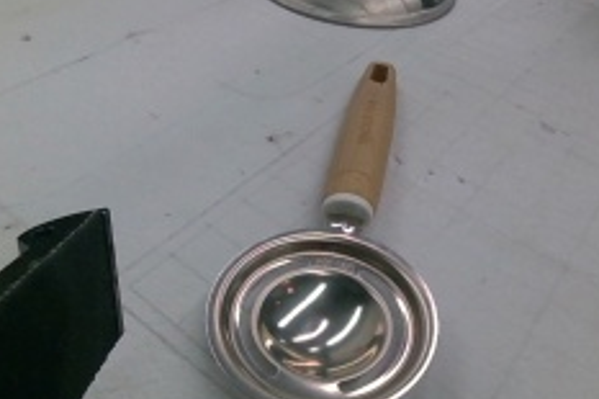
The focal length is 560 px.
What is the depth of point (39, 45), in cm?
29.5
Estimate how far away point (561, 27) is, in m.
0.387
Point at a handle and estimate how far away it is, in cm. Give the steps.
Position in the image: (358, 163)
Edge pixels: (340, 137), (390, 149)
Size in the image = sqrt((390 - 340)**2 + (149 - 137)**2) = 51 px
Physical size ~ 2.2 cm
Depth = focal length * physical size / size in the image = 560 * 2.2 / 51 = 24.2 cm
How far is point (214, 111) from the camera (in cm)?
27.0
